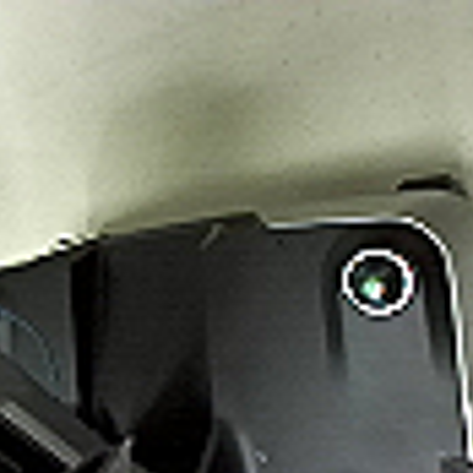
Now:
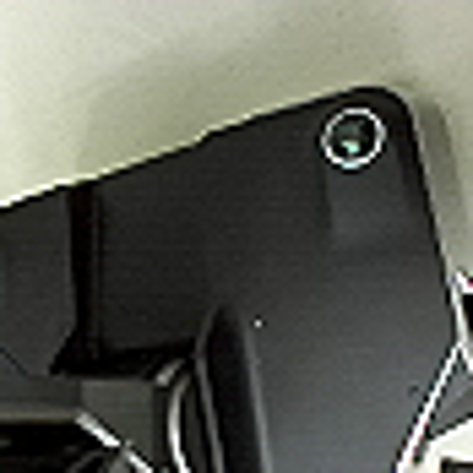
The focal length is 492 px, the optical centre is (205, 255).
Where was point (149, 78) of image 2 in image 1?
[165, 103]
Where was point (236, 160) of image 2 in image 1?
[247, 275]
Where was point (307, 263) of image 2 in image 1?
[317, 405]
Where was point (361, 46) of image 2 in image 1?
[402, 95]
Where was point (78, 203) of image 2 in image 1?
[82, 274]
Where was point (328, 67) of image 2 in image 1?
[363, 115]
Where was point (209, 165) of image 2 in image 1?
[217, 274]
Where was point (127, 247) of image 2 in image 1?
[132, 325]
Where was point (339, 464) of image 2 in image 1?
out of view
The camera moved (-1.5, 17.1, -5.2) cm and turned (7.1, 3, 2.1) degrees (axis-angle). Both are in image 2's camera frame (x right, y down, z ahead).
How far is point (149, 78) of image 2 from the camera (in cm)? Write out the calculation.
In image 1: (165, 103)
Lens distortion: small
Without the rotation = (165, 103) rotated by (-7.1, -3, -2.1) degrees = (136, 169)
Shift in y = 169 - 78 = 91 px
Pixels from centre = 169 - 255 = -86 px
Depth = (focal length * move down - pixels from centre * move ahead) / shift = (492 * 17.1 - (-86) * (-5.2)) / 91 = (8413.2 - 447.2) / 91 = 7966 / 91 = 87.5 cm
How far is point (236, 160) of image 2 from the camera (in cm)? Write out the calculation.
In image 1: (247, 275)
Lens distortion: small
Without the rotation = (247, 275) rotated by (-7.1, -3, -2.1) degrees = (223, 335)
Shift in y = 335 - 160 = 175 px
Pixels from centre = 335 - 255 = 80 px
Depth = (focal length * move down - pixels from centre * move ahead) / shift = (492 * 17.1 - 80 * (-5.2)) / 175 = (8413.2 - (-416)) / 175 = 8829.2 / 175 = 50.5 cm
